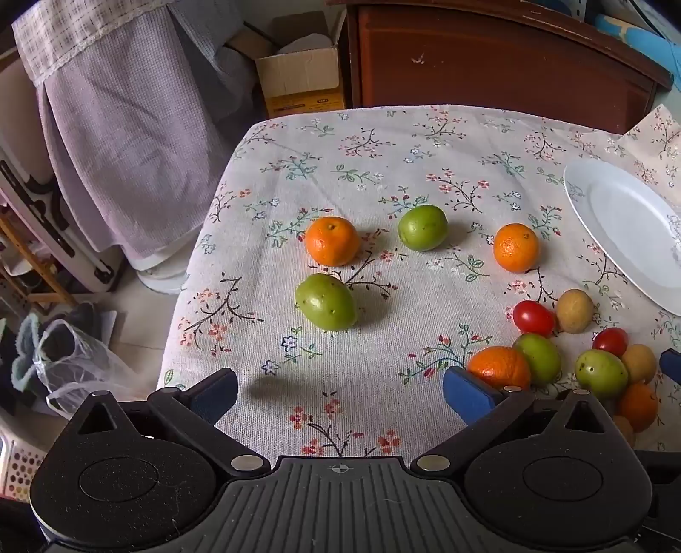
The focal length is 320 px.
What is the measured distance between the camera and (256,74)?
1.303 ft

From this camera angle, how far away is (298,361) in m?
0.166

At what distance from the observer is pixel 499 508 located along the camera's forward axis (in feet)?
0.144

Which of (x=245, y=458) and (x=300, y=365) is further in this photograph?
(x=300, y=365)

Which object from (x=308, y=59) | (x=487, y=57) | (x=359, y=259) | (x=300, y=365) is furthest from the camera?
(x=308, y=59)

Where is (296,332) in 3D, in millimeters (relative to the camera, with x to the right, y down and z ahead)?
(-25, 22, 177)

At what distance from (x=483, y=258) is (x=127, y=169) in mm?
492

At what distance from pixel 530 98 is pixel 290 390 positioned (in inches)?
16.37

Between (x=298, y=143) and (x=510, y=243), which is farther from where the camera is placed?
(x=298, y=143)

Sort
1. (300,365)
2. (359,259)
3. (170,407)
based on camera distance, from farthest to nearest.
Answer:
1. (359,259)
2. (300,365)
3. (170,407)

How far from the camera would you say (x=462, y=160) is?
0.264m

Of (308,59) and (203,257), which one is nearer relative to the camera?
(203,257)

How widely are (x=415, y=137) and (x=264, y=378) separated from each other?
0.267 m

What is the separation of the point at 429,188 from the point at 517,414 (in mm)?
209

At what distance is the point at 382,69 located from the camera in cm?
28.8

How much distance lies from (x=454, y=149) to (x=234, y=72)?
336 mm

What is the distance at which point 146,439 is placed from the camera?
0.198 ft

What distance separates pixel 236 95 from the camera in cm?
40.0

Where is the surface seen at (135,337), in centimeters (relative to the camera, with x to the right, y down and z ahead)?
(-43.2, 9.1, 56.1)

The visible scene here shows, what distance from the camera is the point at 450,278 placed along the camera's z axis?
193 mm

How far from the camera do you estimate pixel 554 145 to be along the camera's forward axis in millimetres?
276

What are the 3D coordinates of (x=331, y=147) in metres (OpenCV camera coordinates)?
(-0.010, -0.145, 0.290)

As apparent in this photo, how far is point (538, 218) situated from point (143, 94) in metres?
0.495
